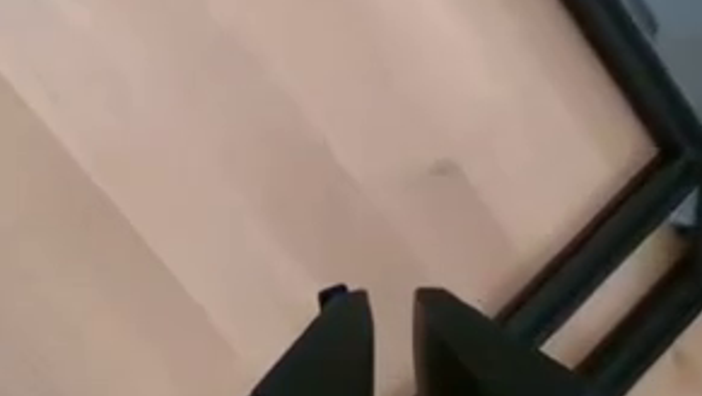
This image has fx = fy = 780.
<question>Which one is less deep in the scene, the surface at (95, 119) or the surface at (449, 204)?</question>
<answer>Of the surface at (95, 119) and the surface at (449, 204), the camera is closer to the surface at (95, 119).</answer>
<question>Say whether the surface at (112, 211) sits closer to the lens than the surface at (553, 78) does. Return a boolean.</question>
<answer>True</answer>
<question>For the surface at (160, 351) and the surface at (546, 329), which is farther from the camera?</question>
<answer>Between the surface at (160, 351) and the surface at (546, 329), the object deeper in the scene is the surface at (546, 329).</answer>
